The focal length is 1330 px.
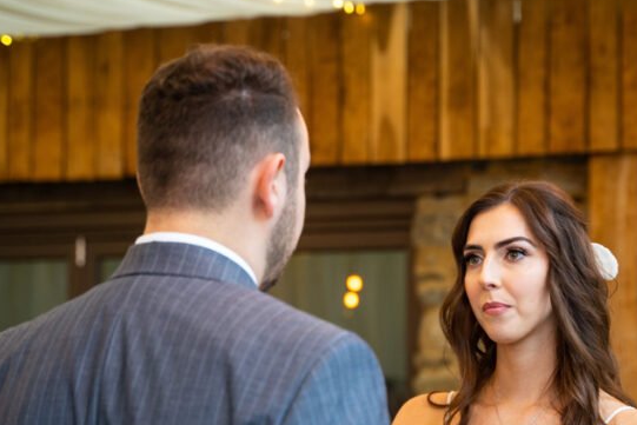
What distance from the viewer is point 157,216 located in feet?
5.19

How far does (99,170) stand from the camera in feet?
19.0

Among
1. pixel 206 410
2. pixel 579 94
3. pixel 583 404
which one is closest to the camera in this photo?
pixel 206 410

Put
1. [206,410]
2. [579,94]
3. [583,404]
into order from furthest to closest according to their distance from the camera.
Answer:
1. [579,94]
2. [583,404]
3. [206,410]

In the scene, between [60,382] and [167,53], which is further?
[167,53]

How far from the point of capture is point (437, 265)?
5376mm

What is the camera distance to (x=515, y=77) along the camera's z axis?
510cm

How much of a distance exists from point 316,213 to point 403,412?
8.77 feet

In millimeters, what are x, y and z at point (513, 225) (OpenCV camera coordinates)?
(409, 27, 2774)

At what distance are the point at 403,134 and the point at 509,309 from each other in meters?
2.60

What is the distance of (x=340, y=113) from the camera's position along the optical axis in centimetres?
539

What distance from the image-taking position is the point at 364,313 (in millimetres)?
5584

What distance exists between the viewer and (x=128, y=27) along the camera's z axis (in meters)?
5.74

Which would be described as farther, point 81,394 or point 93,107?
point 93,107

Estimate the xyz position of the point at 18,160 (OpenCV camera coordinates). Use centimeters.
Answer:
(-133, -23, 595)

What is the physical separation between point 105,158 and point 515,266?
3.31 meters

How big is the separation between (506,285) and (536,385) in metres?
0.24

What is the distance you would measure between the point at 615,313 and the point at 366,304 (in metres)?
1.16

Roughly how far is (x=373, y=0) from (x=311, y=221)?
108cm

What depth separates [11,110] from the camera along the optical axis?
5988 millimetres

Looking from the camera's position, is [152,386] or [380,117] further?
[380,117]

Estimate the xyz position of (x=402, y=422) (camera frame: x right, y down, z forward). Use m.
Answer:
(0.19, 0.47, 3.00)

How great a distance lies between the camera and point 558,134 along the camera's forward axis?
197 inches
